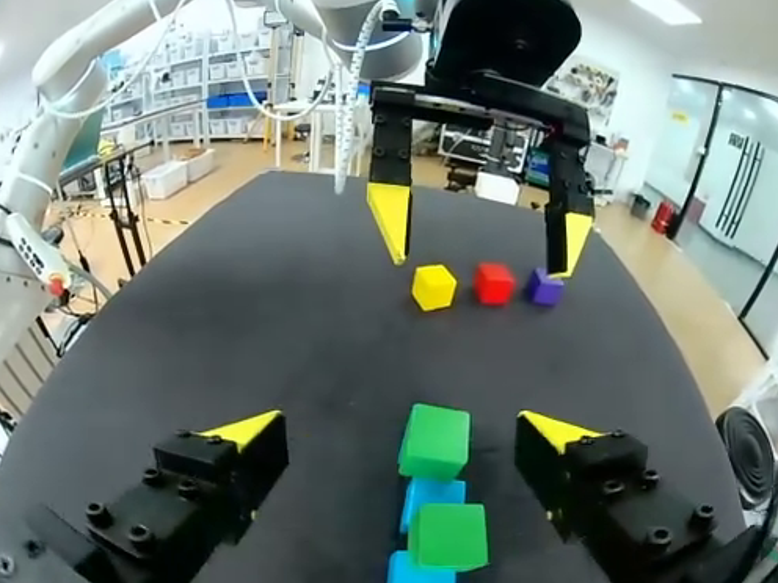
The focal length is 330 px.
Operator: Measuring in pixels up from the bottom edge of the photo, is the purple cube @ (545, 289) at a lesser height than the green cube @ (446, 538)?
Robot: no
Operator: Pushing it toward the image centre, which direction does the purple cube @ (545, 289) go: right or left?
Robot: left
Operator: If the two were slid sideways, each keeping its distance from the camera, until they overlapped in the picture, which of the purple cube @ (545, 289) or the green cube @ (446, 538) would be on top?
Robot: the green cube
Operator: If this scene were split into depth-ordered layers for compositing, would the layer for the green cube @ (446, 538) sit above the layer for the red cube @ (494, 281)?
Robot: yes
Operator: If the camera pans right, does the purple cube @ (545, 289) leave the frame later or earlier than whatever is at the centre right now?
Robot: later
